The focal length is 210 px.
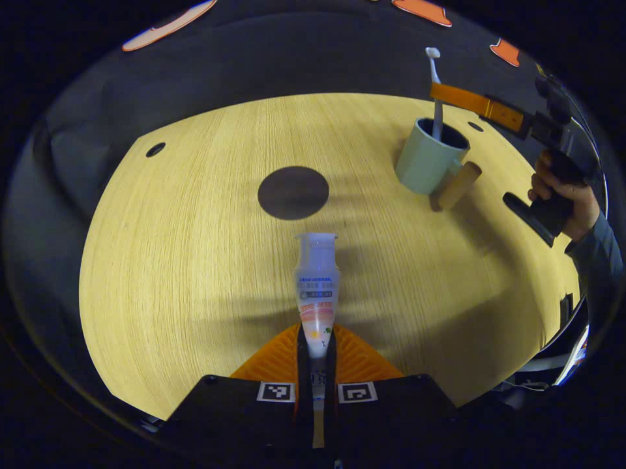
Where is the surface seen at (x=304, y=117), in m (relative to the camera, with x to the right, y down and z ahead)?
(-0.016, -0.222, 0.298)

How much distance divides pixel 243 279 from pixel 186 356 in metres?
0.111

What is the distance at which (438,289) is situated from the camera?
0.174 meters

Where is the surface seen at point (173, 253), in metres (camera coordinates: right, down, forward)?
(-0.150, 0.022, 0.187)

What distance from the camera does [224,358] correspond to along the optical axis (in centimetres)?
14.3

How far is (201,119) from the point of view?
31.6 cm

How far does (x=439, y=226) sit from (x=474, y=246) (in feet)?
0.188

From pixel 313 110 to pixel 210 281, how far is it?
34.5cm

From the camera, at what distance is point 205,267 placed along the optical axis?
0.182 metres

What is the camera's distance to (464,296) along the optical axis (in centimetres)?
16.9

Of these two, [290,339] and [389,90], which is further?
[389,90]

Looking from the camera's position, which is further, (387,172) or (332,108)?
(332,108)

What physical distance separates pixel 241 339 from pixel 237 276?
0.065m

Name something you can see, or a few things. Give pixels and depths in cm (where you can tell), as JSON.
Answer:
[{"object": "dark round coaster", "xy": [293, 193]}, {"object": "cup", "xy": [429, 158]}, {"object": "toothbrush", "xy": [438, 118]}, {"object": "dark sleeve", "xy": [600, 251]}, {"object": "toothpaste", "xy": [317, 286]}, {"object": "desk", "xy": [173, 260], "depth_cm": 18.4}]

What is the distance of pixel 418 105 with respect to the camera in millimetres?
355

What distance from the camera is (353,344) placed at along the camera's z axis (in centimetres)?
10.4

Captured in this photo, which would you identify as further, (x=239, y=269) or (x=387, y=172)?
(x=387, y=172)

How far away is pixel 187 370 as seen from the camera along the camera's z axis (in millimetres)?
132
